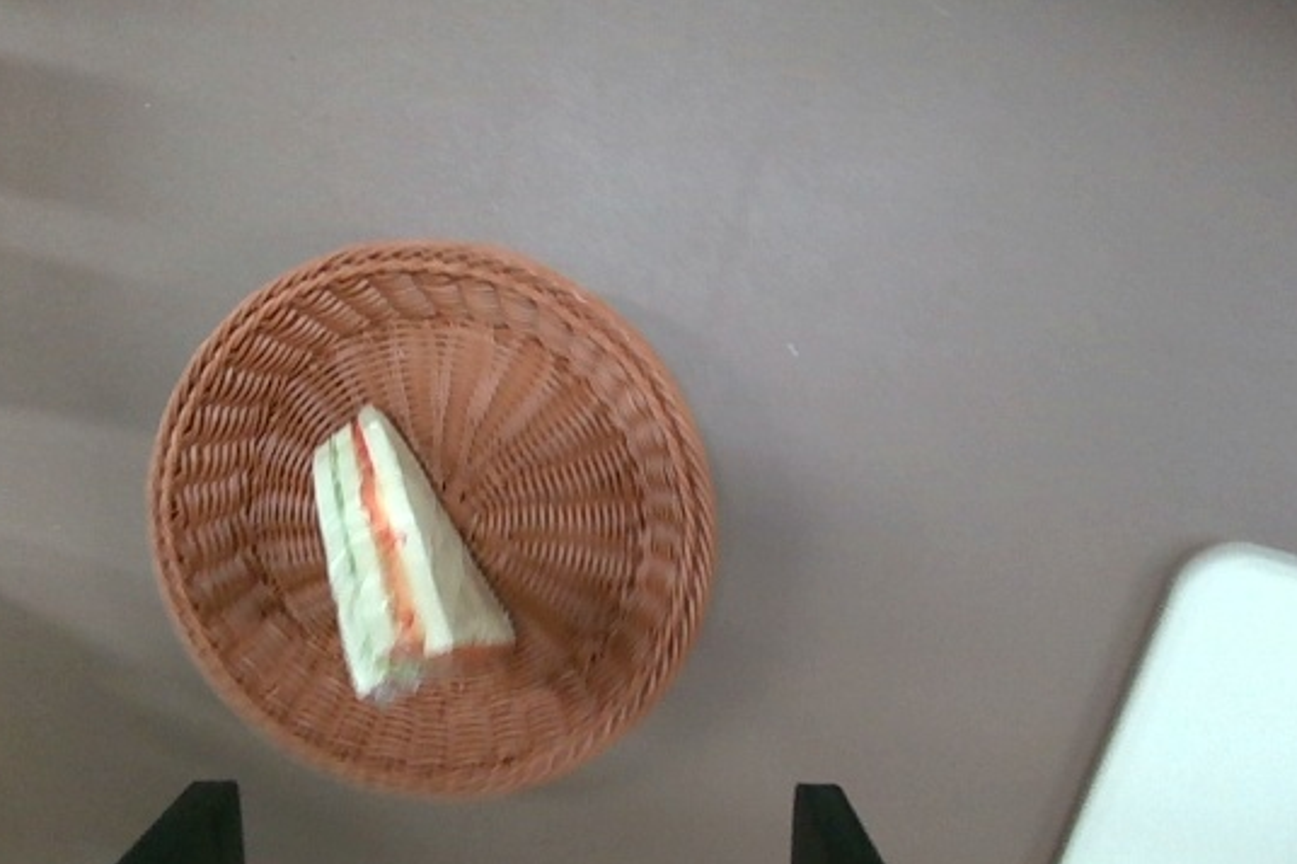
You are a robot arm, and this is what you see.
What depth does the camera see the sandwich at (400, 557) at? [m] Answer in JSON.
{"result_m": 0.438}

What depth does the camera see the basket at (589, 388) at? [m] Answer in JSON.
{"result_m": 0.501}

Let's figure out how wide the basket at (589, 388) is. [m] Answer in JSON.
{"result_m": 0.291}

